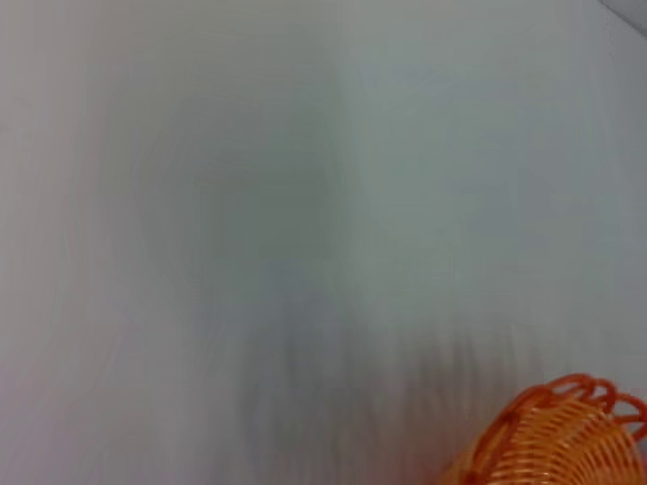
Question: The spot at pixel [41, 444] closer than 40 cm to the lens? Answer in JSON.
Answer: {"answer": true}

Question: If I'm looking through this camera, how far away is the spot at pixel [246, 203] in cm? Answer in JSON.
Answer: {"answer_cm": 22.9}

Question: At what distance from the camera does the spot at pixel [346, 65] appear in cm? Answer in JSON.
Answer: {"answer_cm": 28.9}

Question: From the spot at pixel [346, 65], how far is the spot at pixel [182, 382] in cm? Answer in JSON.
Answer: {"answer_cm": 16.9}

